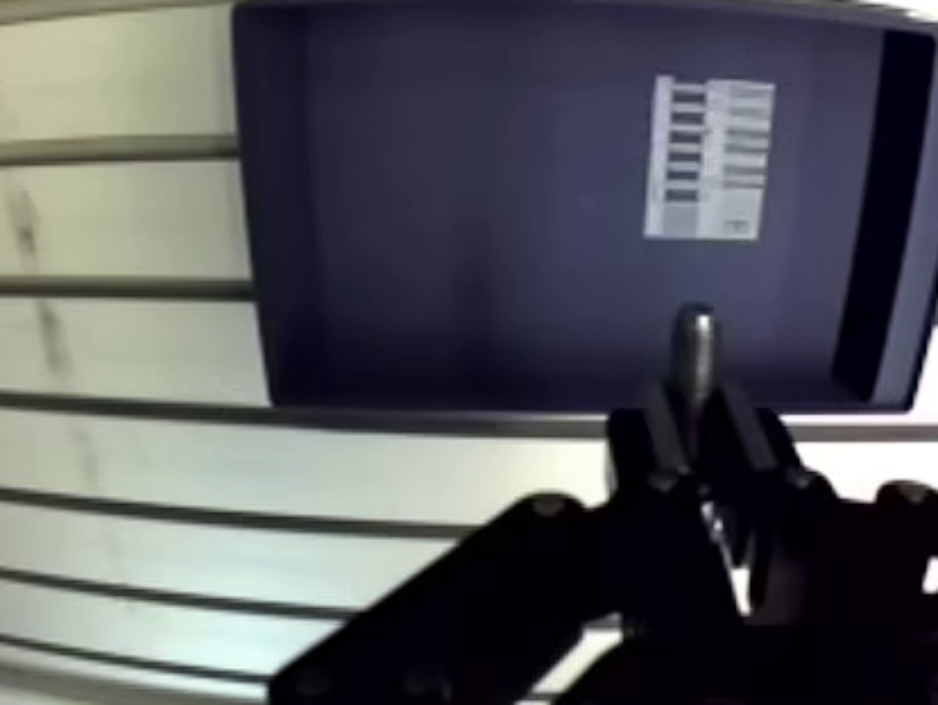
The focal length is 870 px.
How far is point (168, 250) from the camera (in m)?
0.272
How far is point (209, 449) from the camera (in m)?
0.310
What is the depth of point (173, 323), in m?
0.285
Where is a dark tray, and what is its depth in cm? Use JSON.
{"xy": [445, 196], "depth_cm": 25.9}
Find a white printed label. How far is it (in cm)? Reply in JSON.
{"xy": [710, 157], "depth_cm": 25.4}
